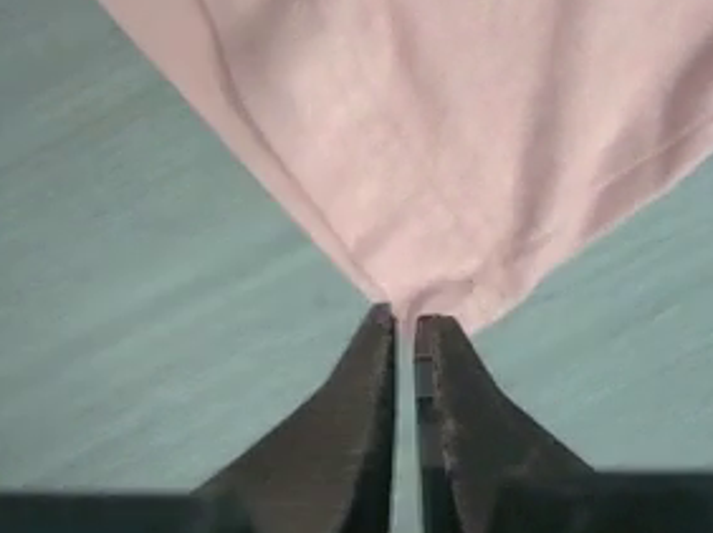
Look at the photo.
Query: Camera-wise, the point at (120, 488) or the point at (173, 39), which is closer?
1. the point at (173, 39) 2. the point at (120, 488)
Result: 1
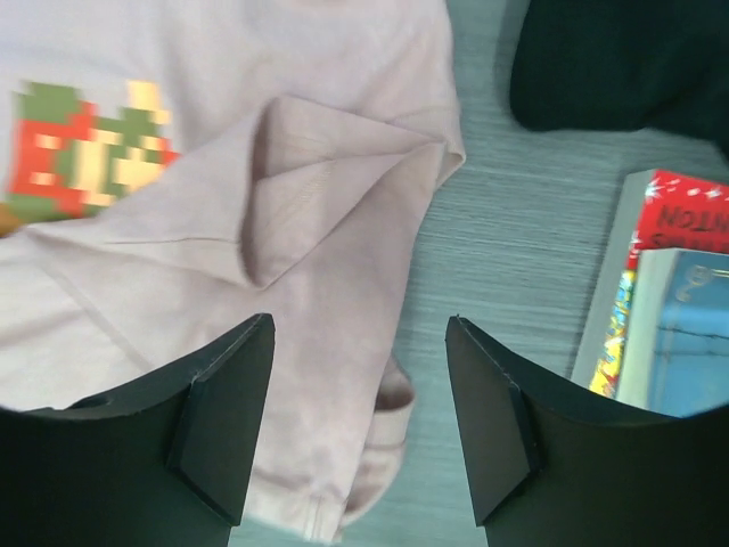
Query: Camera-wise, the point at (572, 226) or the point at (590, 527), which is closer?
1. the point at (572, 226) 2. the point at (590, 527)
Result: 2
